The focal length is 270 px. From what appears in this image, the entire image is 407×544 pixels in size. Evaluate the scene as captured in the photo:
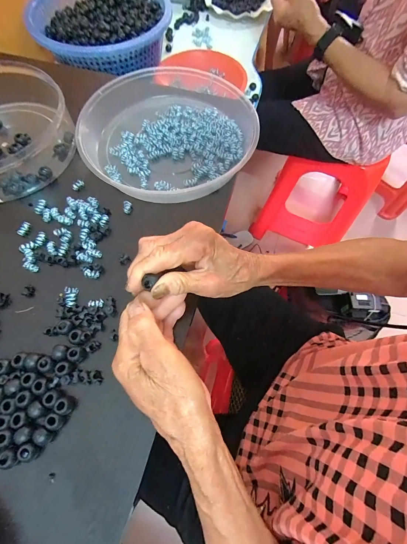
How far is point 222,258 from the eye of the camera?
0.810 ft

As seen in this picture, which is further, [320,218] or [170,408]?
[320,218]

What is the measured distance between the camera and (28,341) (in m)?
0.296

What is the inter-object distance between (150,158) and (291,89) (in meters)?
0.636

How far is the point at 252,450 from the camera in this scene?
0.344 metres

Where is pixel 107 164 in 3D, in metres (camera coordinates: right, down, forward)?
(-0.129, -0.144, 0.359)

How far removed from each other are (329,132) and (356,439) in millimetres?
696

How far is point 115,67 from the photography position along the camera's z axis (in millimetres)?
522

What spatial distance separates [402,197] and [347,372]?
122.2cm

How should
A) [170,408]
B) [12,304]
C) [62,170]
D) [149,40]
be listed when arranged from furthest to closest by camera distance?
[149,40] → [62,170] → [12,304] → [170,408]

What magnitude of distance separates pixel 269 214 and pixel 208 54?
0.587 meters

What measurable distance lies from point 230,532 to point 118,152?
0.418 meters

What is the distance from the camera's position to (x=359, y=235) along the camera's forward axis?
4.358 ft

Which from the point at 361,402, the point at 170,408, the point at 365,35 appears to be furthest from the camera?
the point at 365,35

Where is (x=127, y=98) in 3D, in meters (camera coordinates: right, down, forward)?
(-0.146, -0.332, 0.514)

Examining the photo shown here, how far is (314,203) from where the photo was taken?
54.13 inches

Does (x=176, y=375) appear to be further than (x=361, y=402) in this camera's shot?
No

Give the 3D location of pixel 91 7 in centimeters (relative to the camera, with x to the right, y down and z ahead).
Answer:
(-23.5, -55.1, 55.7)

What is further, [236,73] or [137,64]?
[236,73]

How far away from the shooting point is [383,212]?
1232 mm

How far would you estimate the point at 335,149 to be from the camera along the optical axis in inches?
26.78

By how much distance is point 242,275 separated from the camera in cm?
25.4

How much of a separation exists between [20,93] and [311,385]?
627 mm
